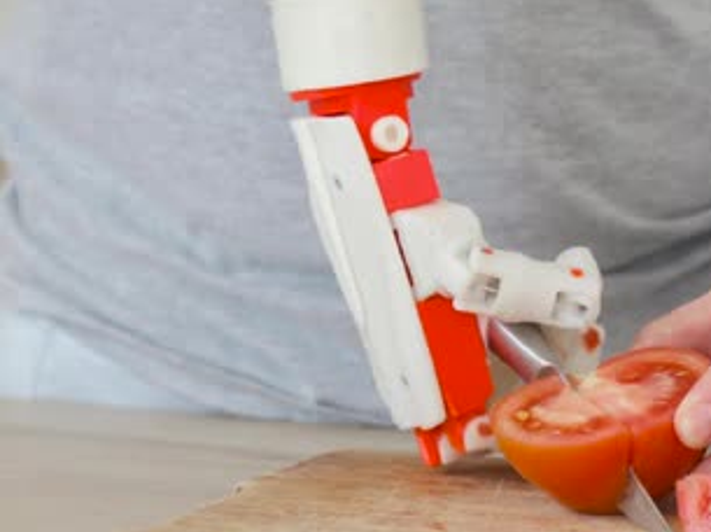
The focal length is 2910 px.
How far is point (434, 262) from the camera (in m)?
0.978
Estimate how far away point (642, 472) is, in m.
0.998
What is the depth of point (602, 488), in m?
0.981
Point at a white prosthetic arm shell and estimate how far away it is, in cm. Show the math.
Location: (369, 267)
Edges: (318, 117), (423, 428)
Size in pixels = √((423 − 318)² + (428 − 117)²) = 328 px
Actual size ≈ 11.1 cm
Depth = focal length × actual size / size in pixels = 2910 × 11.1 / 328 = 98.5 cm
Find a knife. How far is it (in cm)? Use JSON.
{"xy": [546, 362], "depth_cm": 101.3}
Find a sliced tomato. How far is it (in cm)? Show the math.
Location: (602, 428)
Edges: (507, 458), (709, 362)
Size in pixels = √((709 − 507)² + (458 − 362)²) = 224 px
Actual size ≈ 7.6 cm
Depth = focal length × actual size / size in pixels = 2910 × 7.6 / 224 = 98.7 cm
